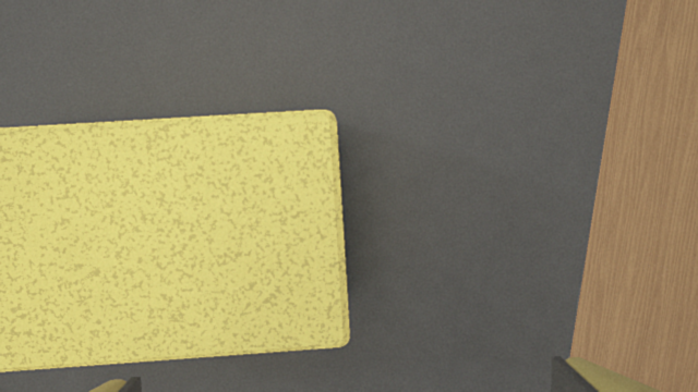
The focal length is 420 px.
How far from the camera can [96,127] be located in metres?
0.114

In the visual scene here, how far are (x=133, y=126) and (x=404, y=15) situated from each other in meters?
0.100

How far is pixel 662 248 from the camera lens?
3.389 ft

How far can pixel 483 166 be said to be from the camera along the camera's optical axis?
0.525 feet

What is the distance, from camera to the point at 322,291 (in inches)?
4.77

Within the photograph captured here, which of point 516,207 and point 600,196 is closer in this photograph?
point 516,207

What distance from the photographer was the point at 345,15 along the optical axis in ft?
0.499

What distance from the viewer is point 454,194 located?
0.161m

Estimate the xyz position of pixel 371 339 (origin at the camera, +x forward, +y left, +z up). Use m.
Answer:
(0.166, -0.009, -0.057)

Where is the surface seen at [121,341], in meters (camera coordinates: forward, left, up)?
(0.121, 0.065, -0.042)

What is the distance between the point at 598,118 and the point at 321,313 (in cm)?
12.7

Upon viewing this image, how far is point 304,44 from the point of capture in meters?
0.153

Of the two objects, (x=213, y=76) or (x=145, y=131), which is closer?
(x=145, y=131)

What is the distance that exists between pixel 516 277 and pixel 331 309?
0.274 ft

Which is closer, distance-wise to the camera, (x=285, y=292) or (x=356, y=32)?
(x=285, y=292)

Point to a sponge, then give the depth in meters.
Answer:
[170, 240], 0.118 meters

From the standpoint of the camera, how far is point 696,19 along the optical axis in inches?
38.34

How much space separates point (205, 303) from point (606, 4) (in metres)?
0.174
